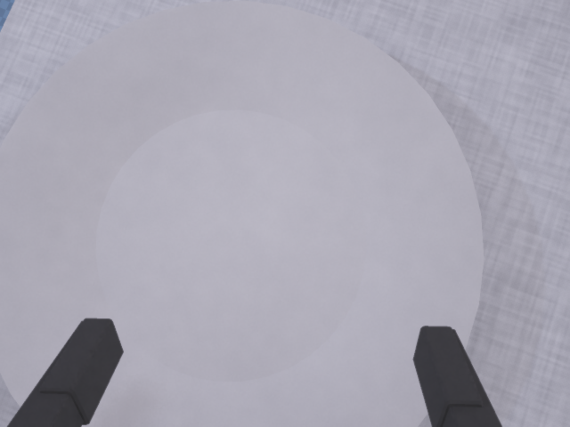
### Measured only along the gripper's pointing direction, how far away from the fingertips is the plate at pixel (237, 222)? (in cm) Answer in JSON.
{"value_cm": 9.3}

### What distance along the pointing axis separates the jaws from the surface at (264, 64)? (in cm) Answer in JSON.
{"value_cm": 13.7}

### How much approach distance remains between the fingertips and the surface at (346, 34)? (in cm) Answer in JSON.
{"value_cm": 13.9}

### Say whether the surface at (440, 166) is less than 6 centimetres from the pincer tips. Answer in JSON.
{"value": false}

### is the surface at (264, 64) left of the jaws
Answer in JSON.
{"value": true}

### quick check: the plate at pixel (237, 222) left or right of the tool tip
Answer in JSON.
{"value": "left"}

